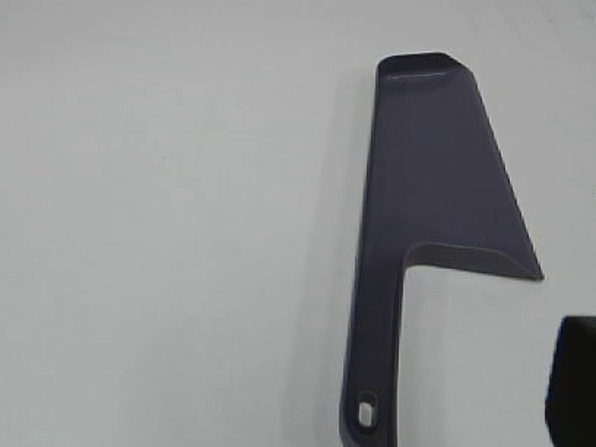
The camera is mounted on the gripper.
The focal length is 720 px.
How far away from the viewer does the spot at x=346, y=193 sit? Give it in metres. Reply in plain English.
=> Looking through the camera, the spot at x=346, y=193 is about 0.484 m away.
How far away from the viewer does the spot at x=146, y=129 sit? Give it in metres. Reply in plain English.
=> Looking through the camera, the spot at x=146, y=129 is about 0.512 m away.
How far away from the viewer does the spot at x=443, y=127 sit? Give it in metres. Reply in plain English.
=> Looking through the camera, the spot at x=443, y=127 is about 0.523 m away.
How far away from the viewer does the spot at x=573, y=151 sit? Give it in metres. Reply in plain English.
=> Looking through the camera, the spot at x=573, y=151 is about 0.520 m away.
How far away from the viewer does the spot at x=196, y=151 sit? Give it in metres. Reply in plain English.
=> Looking through the camera, the spot at x=196, y=151 is about 0.501 m away.
